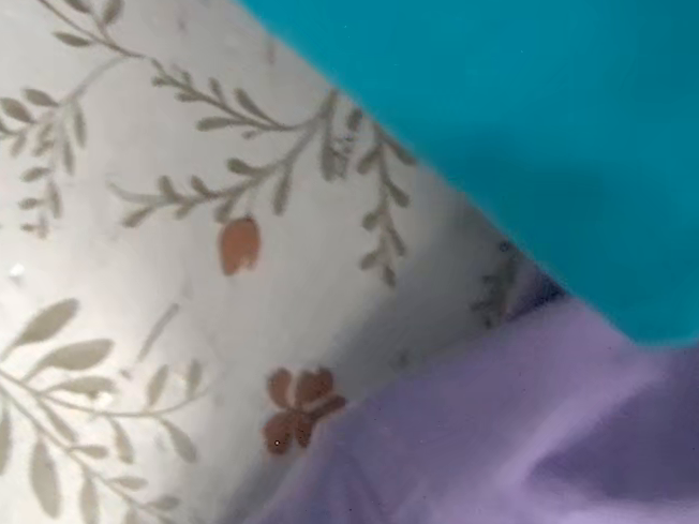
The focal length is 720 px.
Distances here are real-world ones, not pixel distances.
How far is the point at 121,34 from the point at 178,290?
0.148 ft

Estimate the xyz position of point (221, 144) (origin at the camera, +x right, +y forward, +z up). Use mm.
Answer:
(-23, 130, 21)

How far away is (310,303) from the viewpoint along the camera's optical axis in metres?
0.134

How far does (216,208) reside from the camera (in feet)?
0.432

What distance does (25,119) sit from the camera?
0.428ft

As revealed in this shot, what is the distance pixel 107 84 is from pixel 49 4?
0.017 m

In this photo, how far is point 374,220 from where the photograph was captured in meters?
0.131

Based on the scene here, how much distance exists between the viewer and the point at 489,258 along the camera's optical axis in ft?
0.432

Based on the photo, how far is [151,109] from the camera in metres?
0.129

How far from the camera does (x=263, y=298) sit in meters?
0.134

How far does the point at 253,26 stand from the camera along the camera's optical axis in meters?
0.127

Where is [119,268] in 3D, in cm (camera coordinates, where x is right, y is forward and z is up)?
(-4.3, 13.4, -0.1)

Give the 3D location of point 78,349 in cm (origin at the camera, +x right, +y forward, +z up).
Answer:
(-5.1, 13.7, -1.5)

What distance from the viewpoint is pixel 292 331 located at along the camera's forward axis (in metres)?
0.135
